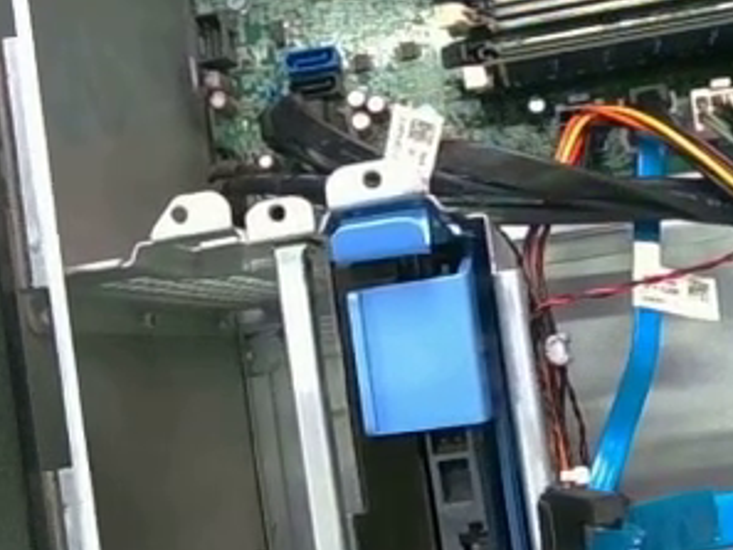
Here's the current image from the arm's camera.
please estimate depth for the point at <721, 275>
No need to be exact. Its depth is about 31 centimeters.
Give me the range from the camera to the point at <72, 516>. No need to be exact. That's 17 centimeters.
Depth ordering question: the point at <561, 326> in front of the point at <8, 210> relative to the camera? No.
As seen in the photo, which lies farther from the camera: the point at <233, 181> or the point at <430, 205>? Probably the point at <233, 181>.
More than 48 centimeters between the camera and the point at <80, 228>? No.
